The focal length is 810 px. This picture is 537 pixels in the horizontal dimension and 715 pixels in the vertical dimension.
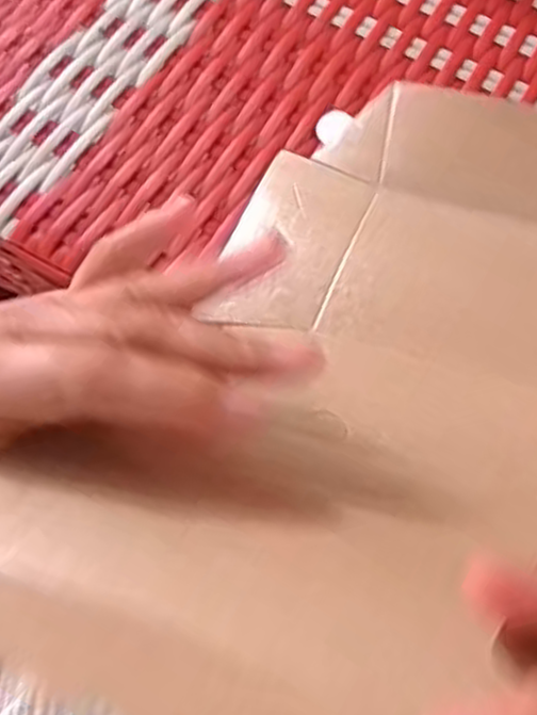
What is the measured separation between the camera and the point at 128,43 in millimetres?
374

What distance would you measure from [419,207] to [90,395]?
6.42 inches

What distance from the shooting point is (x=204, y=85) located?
0.363 meters

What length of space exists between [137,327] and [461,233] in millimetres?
142

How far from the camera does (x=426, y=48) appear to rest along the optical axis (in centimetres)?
35.9

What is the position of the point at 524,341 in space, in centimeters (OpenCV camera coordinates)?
(8.8, -0.6, 27.1)

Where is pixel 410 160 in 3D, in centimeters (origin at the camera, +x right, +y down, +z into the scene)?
(5.9, -8.2, 32.5)

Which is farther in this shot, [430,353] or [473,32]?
[473,32]

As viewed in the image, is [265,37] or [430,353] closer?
[430,353]

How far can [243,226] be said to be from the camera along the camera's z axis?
0.333 meters

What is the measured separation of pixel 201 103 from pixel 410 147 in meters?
0.098

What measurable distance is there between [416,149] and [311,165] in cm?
4.5

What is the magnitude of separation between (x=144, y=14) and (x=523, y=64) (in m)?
0.180

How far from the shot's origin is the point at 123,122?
35.9cm

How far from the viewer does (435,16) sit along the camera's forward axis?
364 mm

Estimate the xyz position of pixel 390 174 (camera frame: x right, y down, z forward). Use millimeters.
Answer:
(50, -76, 325)

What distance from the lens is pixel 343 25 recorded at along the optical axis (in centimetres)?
36.7

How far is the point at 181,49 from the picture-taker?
37.1 centimetres

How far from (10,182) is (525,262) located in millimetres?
215

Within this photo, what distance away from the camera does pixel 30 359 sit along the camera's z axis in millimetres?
217
